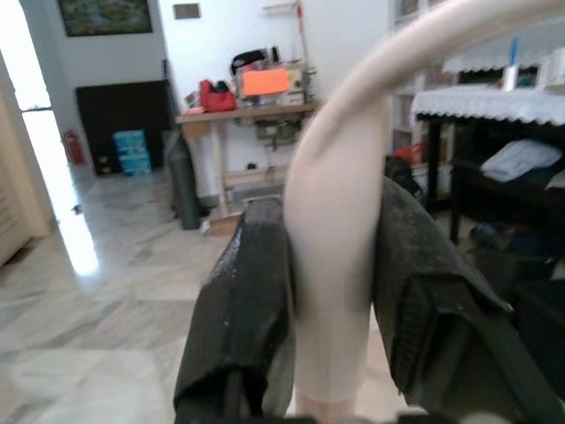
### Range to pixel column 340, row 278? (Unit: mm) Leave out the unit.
77

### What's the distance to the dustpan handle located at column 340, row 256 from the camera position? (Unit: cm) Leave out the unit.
7

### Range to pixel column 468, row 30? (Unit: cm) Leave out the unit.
8

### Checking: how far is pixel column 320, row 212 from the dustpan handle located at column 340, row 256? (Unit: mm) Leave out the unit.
11

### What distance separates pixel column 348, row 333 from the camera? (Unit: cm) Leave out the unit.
9

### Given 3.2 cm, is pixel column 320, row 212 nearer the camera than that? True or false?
False.

